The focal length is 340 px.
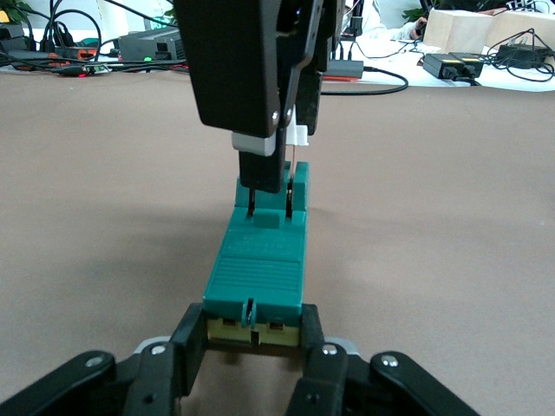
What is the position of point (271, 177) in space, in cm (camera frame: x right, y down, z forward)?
(-0.4, -1.7, 16.5)

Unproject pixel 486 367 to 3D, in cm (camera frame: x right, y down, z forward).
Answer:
(9.3, 7.0, 15.0)

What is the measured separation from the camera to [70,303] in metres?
0.177

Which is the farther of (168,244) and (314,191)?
(314,191)

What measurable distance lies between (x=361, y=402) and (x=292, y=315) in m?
0.046

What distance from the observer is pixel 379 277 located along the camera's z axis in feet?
0.641

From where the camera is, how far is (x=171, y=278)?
19.3 cm

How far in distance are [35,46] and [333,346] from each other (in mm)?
894

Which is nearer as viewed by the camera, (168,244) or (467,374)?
(467,374)

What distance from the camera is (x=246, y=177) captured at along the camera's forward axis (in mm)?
170

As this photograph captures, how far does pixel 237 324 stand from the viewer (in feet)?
0.492

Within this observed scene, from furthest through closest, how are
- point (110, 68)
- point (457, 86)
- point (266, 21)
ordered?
point (110, 68)
point (457, 86)
point (266, 21)

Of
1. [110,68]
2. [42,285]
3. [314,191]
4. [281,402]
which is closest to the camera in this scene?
[281,402]

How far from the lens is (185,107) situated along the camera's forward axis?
45.5cm

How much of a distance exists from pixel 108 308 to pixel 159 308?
0.027 m

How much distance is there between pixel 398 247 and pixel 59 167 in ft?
0.987

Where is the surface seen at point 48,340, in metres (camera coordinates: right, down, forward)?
(-0.111, 0.061, 0.159)

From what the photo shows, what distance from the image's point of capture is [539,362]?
0.152m

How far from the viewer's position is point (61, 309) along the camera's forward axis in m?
0.174

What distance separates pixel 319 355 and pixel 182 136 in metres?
0.313

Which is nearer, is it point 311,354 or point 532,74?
point 311,354

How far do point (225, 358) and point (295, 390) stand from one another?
0.236 ft

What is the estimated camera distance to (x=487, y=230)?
23.4cm
